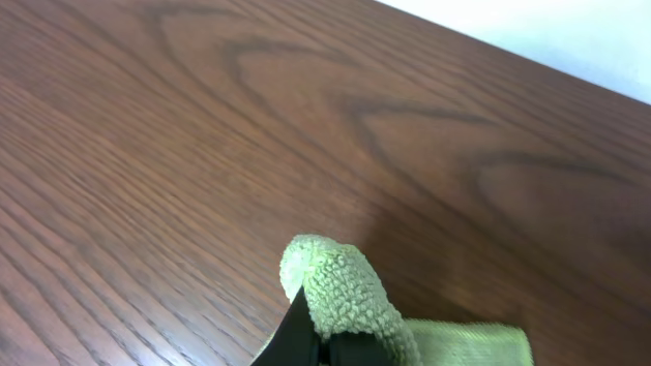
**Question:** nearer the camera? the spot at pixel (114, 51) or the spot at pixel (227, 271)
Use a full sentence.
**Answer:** Of the spot at pixel (114, 51) and the spot at pixel (227, 271), nearest the camera position is the spot at pixel (227, 271).

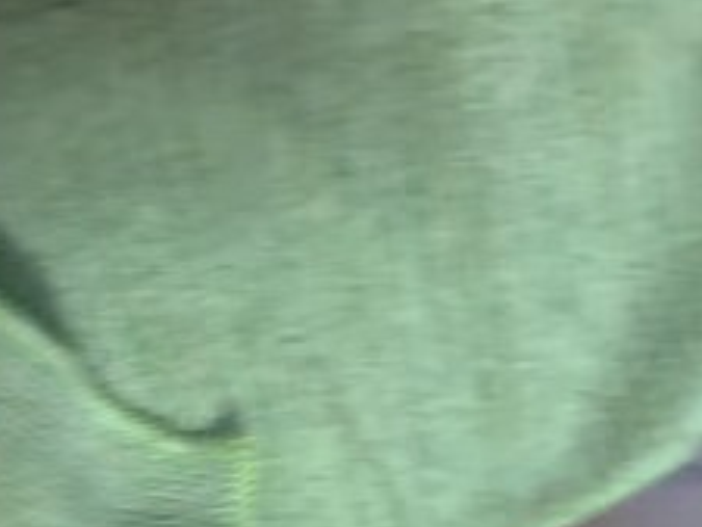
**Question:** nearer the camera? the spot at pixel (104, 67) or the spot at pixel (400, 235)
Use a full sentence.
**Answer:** Of the spot at pixel (104, 67) and the spot at pixel (400, 235), nearest the camera position is the spot at pixel (104, 67).

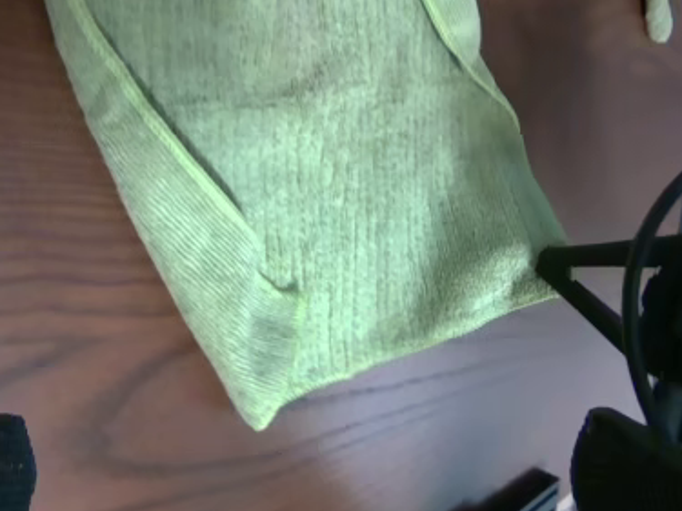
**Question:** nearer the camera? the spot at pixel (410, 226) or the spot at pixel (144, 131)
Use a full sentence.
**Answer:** Of the spot at pixel (410, 226) and the spot at pixel (144, 131), nearest the camera position is the spot at pixel (144, 131).

